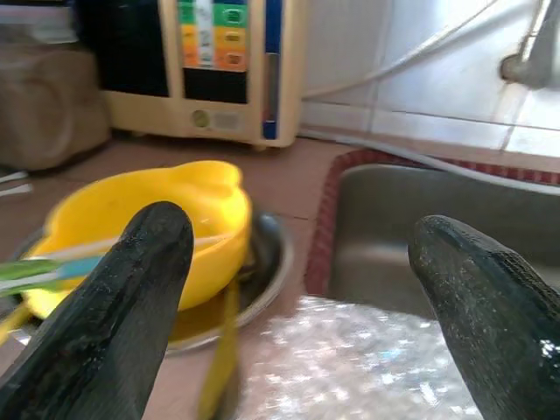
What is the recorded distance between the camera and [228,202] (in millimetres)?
232

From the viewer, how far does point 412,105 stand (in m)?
0.492

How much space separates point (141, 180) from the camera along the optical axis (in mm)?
238

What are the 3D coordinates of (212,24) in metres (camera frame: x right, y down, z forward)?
(-0.066, -0.175, 0.333)

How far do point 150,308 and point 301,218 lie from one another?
24.5 cm

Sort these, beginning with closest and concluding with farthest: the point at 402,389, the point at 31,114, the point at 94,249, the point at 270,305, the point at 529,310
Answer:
the point at 529,310
the point at 402,389
the point at 94,249
the point at 270,305
the point at 31,114

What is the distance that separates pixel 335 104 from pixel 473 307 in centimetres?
47.1

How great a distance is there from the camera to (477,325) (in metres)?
0.071

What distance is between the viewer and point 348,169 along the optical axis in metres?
0.432

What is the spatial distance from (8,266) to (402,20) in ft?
1.584

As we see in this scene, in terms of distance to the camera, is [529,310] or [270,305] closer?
[529,310]

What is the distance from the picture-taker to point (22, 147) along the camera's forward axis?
1.038 ft

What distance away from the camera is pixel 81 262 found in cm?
14.6

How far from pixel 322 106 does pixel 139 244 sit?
18.67 inches

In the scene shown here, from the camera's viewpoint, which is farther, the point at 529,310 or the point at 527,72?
the point at 527,72

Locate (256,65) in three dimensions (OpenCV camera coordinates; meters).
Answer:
(-0.024, -0.142, 0.346)

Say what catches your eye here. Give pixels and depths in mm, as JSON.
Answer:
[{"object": "thin green-and-blue utensil", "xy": [39, 270], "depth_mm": 134}]

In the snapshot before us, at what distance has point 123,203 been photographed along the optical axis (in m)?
0.234
